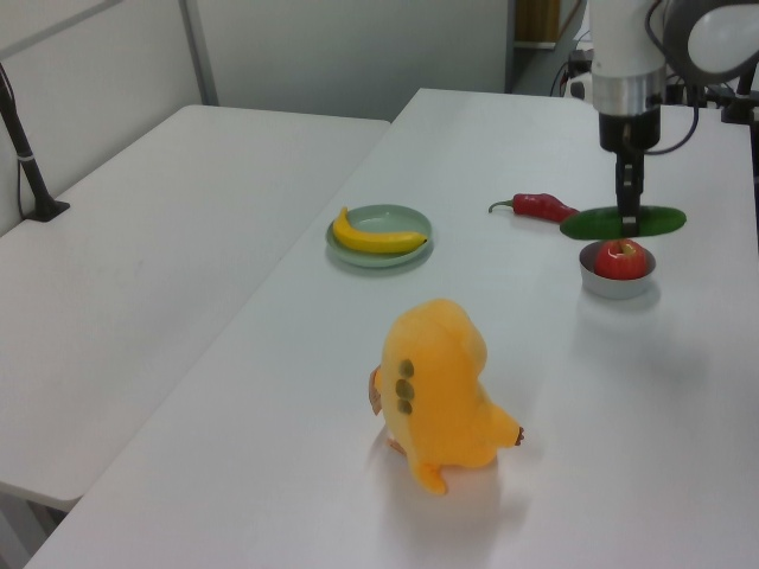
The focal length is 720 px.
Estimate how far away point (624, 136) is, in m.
0.911
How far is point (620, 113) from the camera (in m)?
0.890
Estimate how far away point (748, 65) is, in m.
0.757
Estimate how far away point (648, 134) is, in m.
0.909
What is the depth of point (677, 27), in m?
0.756
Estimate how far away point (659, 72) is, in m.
0.867
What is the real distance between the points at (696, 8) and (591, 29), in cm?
15.0
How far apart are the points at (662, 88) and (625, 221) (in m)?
0.181
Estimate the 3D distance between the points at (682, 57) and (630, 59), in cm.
9.7
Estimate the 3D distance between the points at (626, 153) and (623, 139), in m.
0.020
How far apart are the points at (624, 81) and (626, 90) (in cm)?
1.2
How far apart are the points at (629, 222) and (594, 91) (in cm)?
18.5
